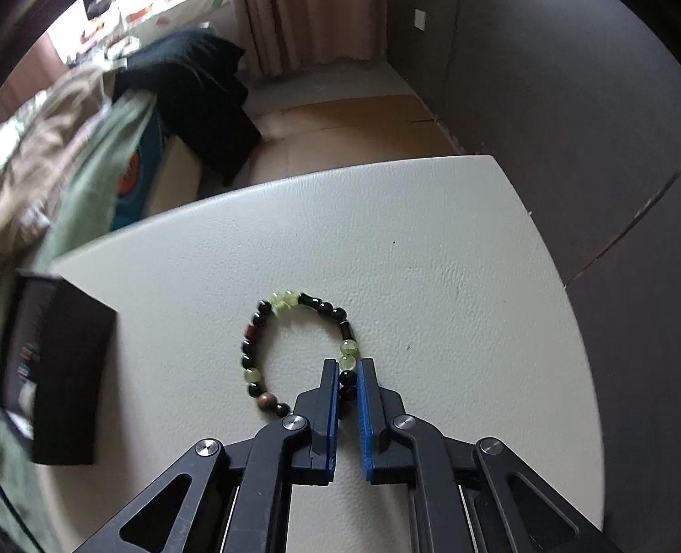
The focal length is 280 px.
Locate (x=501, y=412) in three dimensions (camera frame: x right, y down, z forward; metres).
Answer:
(0.078, 0.064, 0.108)

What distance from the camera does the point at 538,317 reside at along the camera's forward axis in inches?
4.94

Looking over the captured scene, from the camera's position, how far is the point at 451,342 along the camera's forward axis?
0.417ft

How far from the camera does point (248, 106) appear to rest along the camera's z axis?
1054 mm

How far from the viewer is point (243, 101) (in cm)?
84.1

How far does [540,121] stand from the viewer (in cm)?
42.1

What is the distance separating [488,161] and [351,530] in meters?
0.246

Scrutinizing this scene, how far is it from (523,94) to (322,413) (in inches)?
28.19

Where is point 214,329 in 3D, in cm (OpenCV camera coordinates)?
(-6.9, 2.8, 14.2)

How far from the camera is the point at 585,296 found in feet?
1.324

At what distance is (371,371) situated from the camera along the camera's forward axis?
0.105m

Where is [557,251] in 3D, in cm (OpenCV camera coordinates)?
(46.8, -6.5, 47.8)

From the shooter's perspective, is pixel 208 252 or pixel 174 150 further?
pixel 174 150

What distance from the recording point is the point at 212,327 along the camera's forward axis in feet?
0.467

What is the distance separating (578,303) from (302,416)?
609 mm

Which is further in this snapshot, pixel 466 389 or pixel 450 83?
pixel 450 83

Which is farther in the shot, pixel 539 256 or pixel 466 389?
pixel 539 256

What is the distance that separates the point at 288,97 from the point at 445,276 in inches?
48.97

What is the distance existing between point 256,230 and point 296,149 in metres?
0.810

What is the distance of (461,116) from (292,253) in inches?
34.35

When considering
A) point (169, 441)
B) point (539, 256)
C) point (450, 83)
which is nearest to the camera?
point (169, 441)

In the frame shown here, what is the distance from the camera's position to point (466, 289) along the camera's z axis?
138 mm

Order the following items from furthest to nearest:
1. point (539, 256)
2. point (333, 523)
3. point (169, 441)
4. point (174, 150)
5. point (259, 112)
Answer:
point (259, 112) > point (174, 150) > point (539, 256) > point (169, 441) > point (333, 523)
